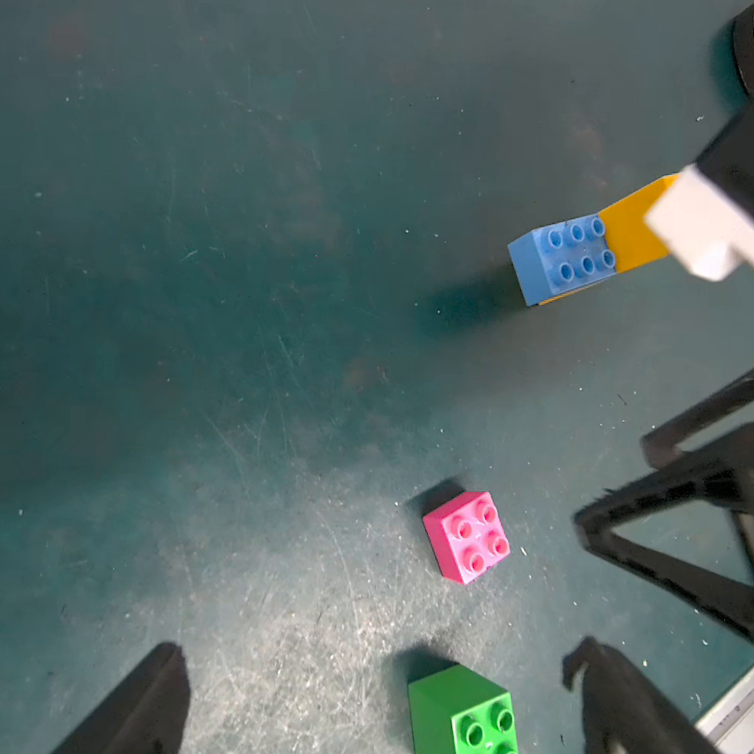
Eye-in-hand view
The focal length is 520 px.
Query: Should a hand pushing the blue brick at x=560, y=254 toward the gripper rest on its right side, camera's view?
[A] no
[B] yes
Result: B
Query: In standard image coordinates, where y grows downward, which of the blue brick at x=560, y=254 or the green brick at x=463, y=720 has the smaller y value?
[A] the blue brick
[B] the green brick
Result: A
